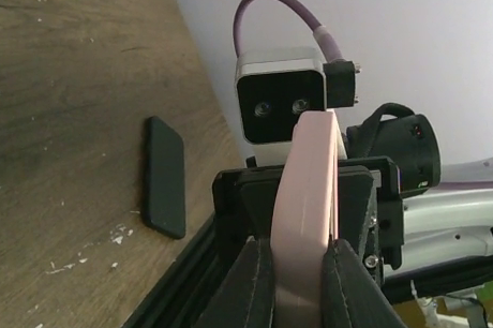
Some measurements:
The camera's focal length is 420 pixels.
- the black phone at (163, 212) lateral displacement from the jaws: left: 15cm
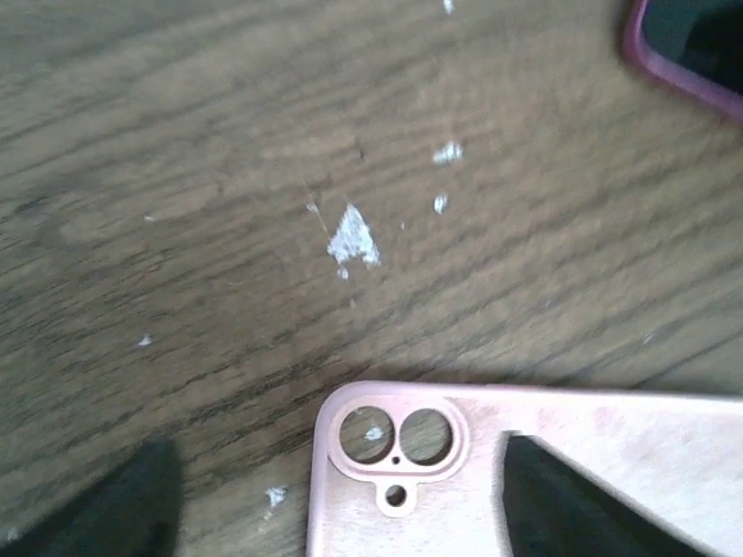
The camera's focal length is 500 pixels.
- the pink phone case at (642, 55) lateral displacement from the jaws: right: 11cm
